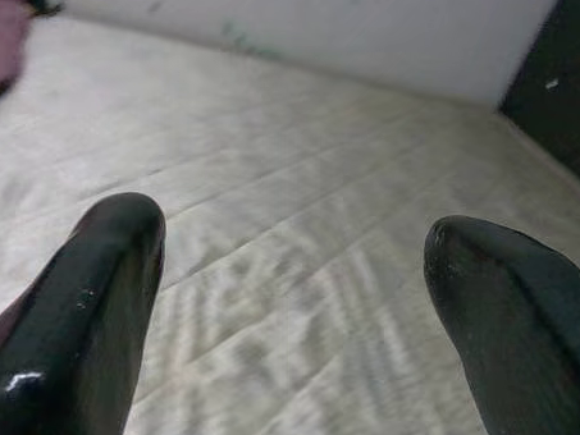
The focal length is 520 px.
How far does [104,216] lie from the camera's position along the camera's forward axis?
8.6cm

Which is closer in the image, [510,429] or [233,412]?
[510,429]

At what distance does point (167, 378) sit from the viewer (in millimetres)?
505

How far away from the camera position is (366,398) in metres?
0.560

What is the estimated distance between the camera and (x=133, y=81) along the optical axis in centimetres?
100.7

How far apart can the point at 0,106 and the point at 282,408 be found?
2.108ft

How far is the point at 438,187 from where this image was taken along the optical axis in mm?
1034

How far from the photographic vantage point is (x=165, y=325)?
1.821 ft

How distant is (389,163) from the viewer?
106.1 cm

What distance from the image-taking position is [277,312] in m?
0.621

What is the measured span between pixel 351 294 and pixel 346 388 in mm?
151

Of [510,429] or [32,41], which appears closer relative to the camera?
[510,429]

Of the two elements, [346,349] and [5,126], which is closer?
[346,349]

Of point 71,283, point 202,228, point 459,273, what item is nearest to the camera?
point 71,283

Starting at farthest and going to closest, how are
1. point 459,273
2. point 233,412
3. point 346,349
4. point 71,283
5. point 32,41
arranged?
1. point 32,41
2. point 346,349
3. point 233,412
4. point 459,273
5. point 71,283

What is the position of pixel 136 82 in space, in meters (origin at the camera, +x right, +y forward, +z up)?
(-0.304, 1.005, 0.267)

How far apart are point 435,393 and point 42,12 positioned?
43.73 inches

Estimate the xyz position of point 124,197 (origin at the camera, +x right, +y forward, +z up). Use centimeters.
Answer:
(-3.1, 9.7, 0.4)

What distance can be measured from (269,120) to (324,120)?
0.482 ft

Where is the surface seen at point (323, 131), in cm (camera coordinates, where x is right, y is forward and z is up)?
(6.8, 108.6, 18.1)

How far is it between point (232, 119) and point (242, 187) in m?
0.237

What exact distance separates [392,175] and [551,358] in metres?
0.964

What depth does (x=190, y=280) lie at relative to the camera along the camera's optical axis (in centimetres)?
61.8
